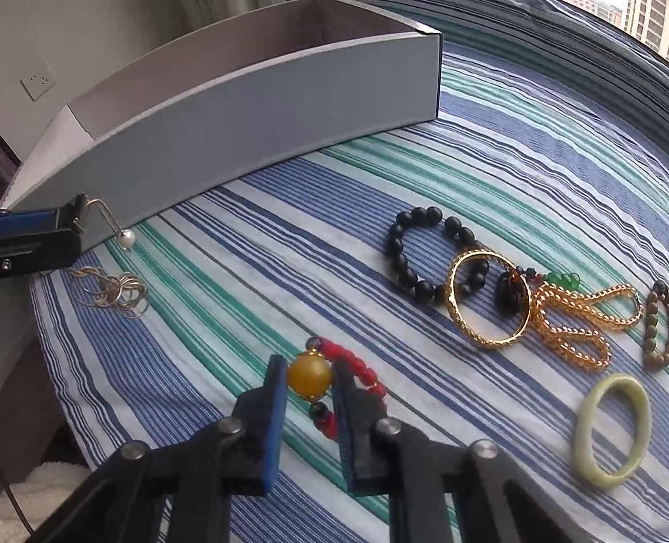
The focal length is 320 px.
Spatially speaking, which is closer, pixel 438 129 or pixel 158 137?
pixel 158 137

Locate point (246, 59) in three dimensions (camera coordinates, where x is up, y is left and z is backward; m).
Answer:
(0.360, 0.140, -0.440)

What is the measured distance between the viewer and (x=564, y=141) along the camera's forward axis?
27.8 cm

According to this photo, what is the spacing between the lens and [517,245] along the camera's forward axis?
0.713 feet

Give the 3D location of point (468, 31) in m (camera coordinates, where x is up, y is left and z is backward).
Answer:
(0.424, -0.248, -0.412)

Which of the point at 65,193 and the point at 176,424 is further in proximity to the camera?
the point at 65,193

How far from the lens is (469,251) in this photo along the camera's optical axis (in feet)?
0.662

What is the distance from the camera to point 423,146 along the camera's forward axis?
0.284 meters

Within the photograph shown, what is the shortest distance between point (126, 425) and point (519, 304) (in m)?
0.288

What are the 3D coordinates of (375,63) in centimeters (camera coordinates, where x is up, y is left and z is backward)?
(18.0, -3.9, -23.4)

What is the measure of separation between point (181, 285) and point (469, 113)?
0.346 metres

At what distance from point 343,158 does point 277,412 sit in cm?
24.9

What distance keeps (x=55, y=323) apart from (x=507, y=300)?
39.7 cm

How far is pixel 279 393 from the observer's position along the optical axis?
0.097m

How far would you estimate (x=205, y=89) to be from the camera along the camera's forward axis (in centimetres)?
20.4

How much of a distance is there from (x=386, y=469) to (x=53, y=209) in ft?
0.631

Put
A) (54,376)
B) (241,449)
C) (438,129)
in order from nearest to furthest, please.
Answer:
(241,449), (54,376), (438,129)

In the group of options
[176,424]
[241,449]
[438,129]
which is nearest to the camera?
[241,449]

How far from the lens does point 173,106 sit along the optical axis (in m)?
0.203

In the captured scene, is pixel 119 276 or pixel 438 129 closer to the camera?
pixel 119 276

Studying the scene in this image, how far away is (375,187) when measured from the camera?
0.859ft

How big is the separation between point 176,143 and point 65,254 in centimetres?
15.9

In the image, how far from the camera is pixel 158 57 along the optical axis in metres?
0.370
